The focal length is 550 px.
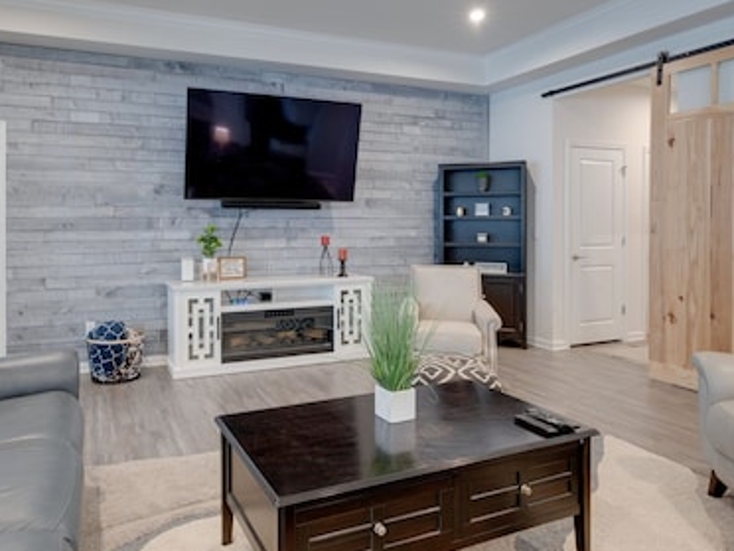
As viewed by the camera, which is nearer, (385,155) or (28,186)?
(28,186)

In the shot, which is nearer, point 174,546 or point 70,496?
point 70,496

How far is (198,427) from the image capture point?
126 inches

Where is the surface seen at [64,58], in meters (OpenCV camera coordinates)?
(-2.35, -1.68, 3.87)

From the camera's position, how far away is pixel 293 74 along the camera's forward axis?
478 cm

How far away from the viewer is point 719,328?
13.7 feet

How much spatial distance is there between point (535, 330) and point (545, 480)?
3773mm

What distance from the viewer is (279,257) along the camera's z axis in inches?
194

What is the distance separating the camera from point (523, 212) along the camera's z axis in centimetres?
534

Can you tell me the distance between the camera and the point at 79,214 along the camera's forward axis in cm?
406

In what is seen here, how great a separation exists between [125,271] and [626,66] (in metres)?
4.37

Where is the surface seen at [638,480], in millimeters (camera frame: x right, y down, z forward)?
(1200, 912, 2774)

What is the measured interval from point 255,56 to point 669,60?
3118mm

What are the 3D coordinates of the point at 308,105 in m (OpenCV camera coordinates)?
(-0.52, -1.47, 4.62)

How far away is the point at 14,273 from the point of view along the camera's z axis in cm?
387

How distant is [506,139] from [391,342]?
4259mm

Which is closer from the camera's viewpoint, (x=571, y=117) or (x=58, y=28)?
(x=58, y=28)

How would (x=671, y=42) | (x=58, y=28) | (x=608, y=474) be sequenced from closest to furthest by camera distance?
1. (x=608, y=474)
2. (x=58, y=28)
3. (x=671, y=42)

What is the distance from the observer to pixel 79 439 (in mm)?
2023

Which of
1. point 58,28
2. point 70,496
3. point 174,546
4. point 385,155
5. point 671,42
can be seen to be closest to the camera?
point 70,496

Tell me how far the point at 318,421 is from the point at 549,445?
784 mm

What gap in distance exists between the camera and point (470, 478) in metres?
1.83

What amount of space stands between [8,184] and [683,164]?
498 cm
